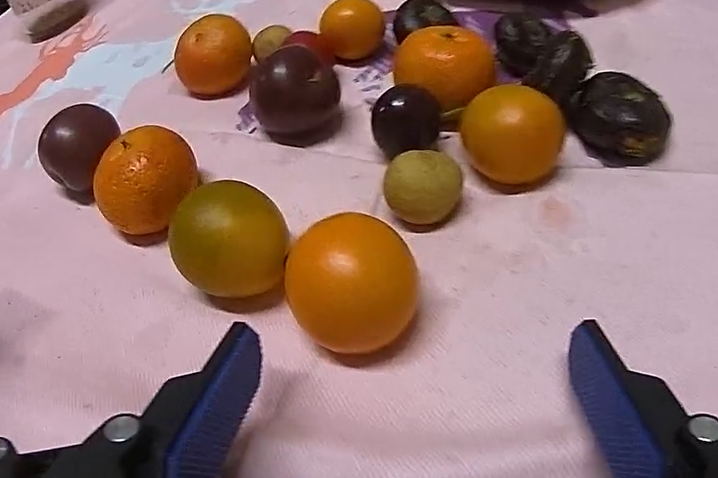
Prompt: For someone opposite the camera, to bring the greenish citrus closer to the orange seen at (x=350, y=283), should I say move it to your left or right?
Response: left

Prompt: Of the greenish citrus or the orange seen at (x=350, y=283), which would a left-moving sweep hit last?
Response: the greenish citrus

